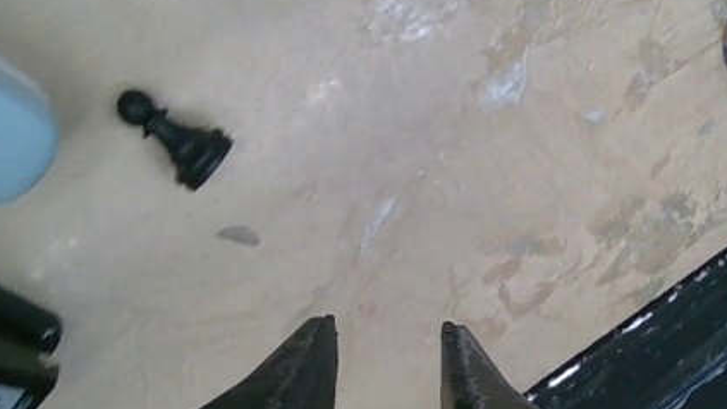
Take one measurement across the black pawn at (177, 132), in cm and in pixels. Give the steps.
Actual size ≈ 3.2 cm
Endpoints: (134, 89), (214, 169)
Apparent size = √((214 - 134)² + (169 - 89)²) = 113 px
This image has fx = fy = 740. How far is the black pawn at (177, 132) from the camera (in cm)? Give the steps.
Distance = focal length × actual size / apparent size = 740 × 3.2 / 113 = 21.0 cm
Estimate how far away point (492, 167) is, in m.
0.288
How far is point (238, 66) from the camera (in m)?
0.228
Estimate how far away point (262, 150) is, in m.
0.241
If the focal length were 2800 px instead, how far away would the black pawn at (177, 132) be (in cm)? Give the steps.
Distance = focal length × actual size / apparent size = 2800 × 3.2 / 113 = 79.3 cm
